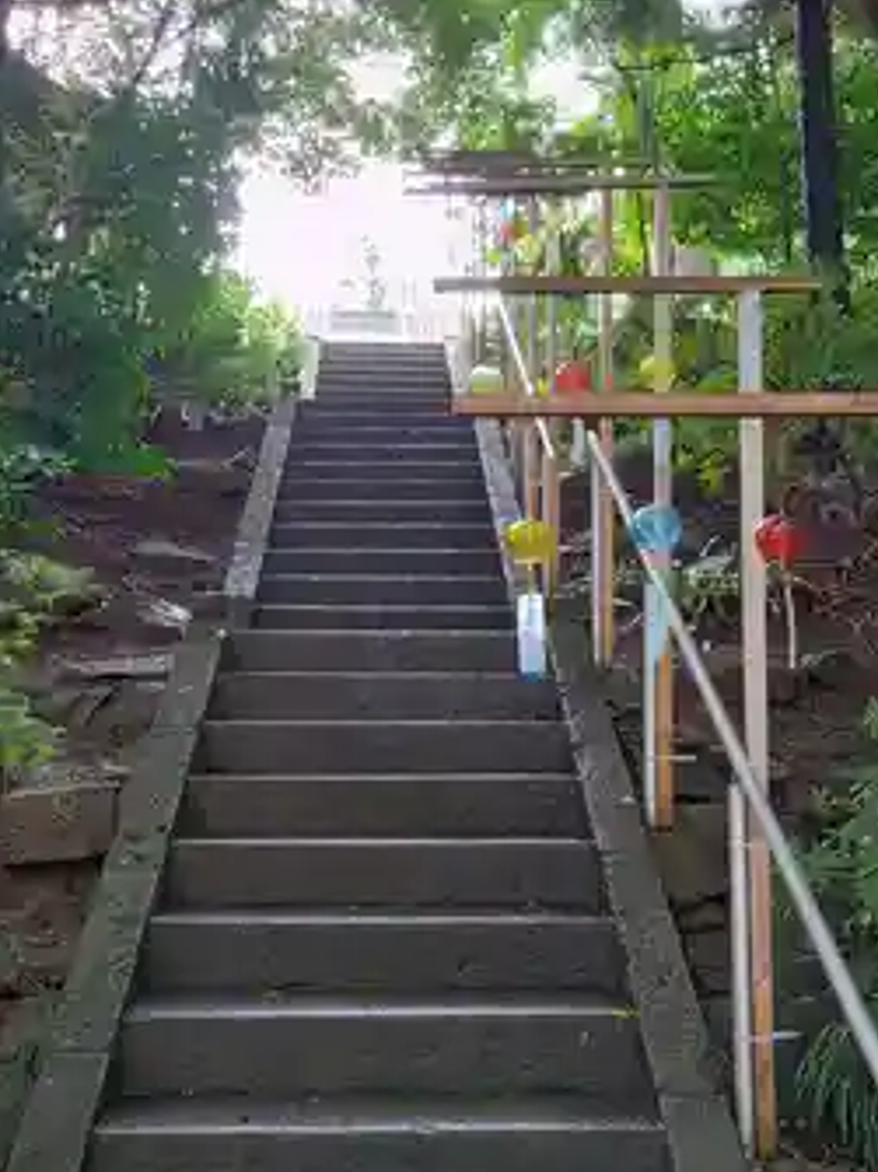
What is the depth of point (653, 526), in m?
4.18
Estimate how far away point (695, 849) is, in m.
4.27
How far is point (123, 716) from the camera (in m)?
5.00
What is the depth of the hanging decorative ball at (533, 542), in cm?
537.9
